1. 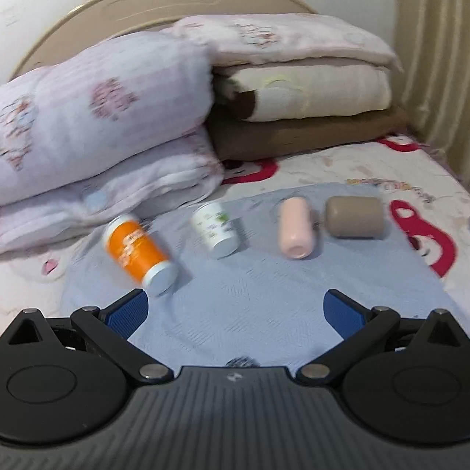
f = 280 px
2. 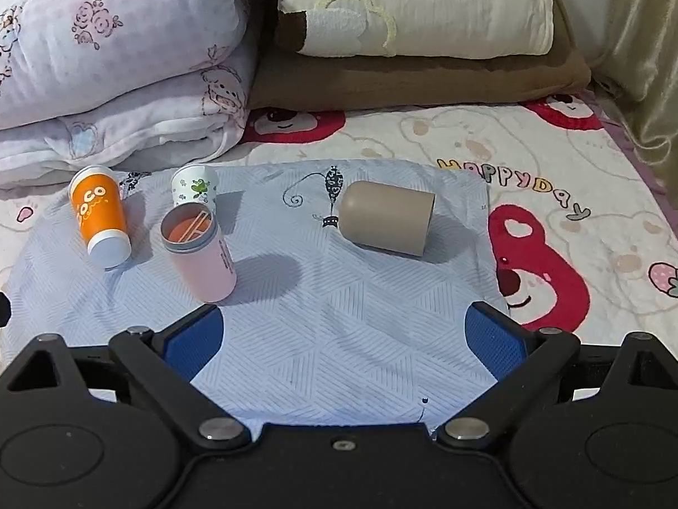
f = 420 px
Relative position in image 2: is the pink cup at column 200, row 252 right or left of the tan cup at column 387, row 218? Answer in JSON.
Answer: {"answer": "left"}
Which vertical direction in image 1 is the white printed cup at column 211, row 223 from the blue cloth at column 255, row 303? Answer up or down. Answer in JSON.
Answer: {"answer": "up"}
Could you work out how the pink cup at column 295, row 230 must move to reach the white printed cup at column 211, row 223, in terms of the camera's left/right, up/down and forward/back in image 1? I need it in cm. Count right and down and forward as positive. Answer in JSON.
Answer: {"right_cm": -13.8, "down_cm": -1.1, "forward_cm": 1.8}
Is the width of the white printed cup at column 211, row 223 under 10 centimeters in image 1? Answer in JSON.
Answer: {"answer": true}
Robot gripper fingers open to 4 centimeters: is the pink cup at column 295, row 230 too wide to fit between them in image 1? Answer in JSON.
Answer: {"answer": true}
